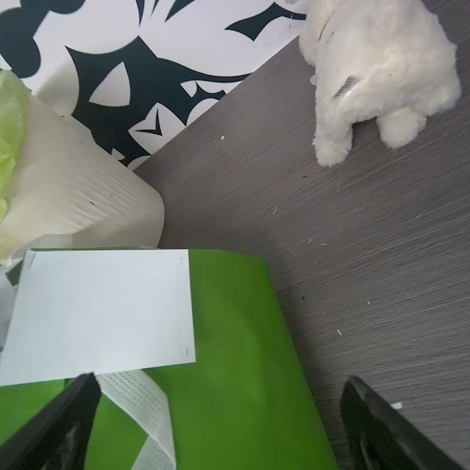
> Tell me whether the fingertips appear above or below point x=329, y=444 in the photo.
above
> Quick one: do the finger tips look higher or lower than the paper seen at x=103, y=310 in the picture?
lower
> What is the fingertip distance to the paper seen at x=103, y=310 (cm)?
roughly 13.3 centimetres
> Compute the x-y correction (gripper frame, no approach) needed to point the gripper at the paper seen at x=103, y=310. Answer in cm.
left by 9.1 centimetres, then down by 4.3 centimetres
